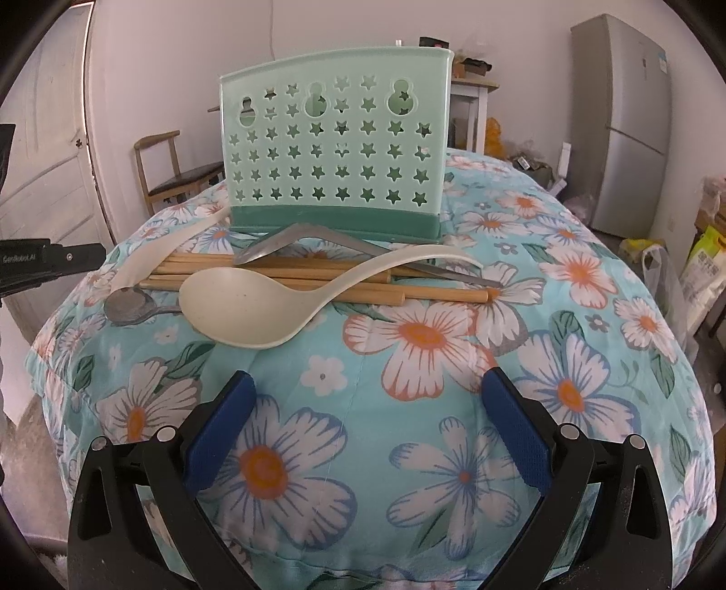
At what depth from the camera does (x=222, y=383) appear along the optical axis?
0.104 m

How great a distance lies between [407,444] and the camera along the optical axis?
0.279 feet

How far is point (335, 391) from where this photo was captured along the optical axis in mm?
102

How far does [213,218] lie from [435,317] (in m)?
0.233

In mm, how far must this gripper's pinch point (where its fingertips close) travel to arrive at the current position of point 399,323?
28

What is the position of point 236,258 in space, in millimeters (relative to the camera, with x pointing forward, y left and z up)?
(168, 89, 27)

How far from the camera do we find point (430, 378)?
0.349 feet

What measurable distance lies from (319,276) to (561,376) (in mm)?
133

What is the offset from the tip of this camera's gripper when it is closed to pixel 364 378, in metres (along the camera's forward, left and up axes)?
(-0.022, 0.004, 0.005)

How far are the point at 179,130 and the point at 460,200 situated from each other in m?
1.764

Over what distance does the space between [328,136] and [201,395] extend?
17.8 centimetres

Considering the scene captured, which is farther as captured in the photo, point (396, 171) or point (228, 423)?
point (396, 171)

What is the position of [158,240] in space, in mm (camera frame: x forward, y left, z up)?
(213, 210, 58)

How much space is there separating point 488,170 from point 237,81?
338mm

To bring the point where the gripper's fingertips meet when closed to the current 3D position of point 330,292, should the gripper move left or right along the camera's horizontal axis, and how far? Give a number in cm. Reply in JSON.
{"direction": "left", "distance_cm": 2.1}

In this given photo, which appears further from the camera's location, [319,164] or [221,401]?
[319,164]

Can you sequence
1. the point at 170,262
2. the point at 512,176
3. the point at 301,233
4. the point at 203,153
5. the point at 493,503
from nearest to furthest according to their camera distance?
the point at 493,503 < the point at 301,233 < the point at 170,262 < the point at 512,176 < the point at 203,153

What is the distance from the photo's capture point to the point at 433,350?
11.8 cm

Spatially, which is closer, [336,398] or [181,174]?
[336,398]

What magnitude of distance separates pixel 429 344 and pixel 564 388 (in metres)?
0.065

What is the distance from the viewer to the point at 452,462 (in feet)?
0.257

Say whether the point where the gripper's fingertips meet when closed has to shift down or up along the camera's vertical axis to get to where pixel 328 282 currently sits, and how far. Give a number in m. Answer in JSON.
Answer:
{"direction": "up", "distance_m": 0.046}

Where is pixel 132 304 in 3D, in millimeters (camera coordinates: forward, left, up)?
(147, 172, -4)

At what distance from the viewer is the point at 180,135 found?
1.190 meters

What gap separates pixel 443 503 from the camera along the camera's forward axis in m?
0.068

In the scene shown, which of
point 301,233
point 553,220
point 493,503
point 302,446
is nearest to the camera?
point 493,503

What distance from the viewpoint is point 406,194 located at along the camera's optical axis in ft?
0.609
